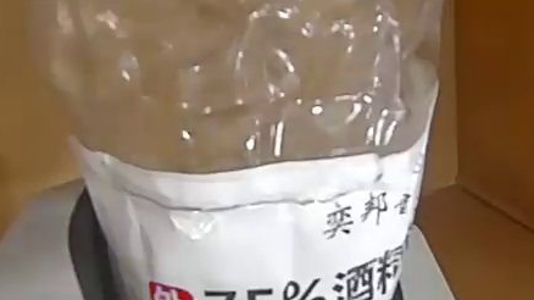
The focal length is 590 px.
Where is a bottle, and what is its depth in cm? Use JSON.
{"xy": [240, 3], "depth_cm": 7.1}
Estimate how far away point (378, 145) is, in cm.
7.9
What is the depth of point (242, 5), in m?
0.07
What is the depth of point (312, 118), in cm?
7.5
